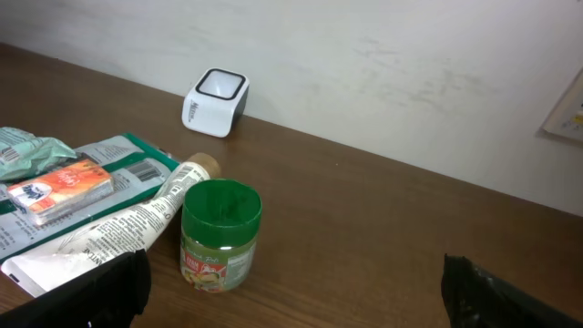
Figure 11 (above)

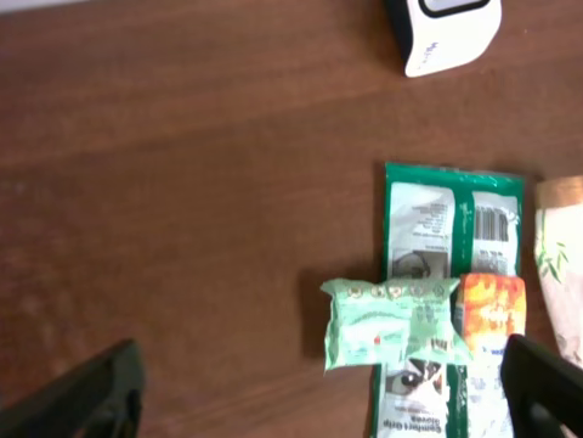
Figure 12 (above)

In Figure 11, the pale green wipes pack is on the left.
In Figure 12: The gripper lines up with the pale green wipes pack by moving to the right.
